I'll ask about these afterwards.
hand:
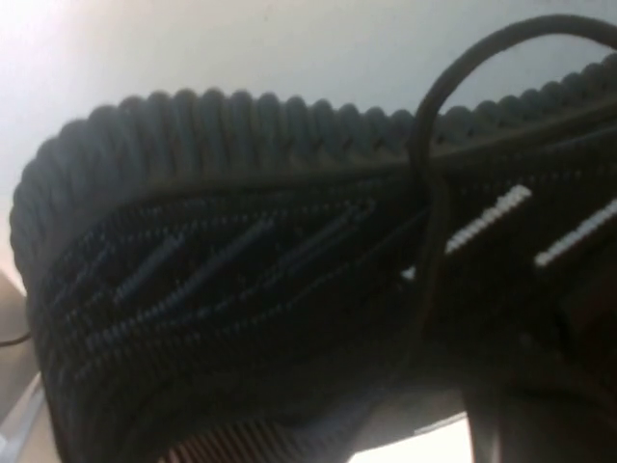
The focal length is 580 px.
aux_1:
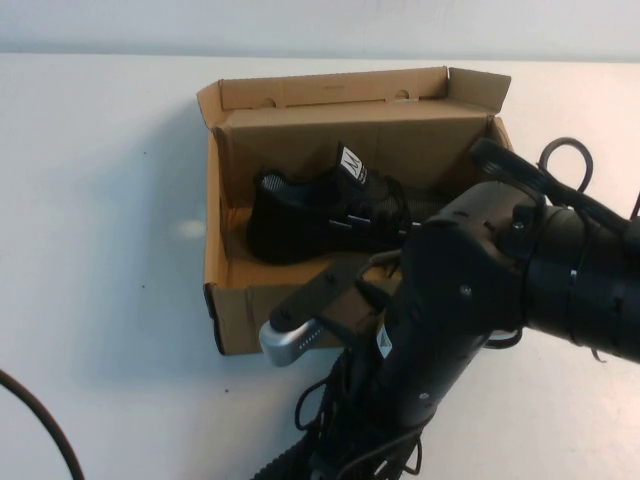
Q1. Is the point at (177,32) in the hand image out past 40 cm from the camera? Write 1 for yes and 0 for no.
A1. 0

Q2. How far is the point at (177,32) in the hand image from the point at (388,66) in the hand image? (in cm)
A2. 7.5

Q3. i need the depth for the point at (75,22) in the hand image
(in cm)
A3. 21.2

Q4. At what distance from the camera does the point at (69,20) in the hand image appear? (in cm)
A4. 21.2

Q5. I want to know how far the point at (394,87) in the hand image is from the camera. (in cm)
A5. 20.0

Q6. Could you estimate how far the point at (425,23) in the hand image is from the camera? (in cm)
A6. 19.4

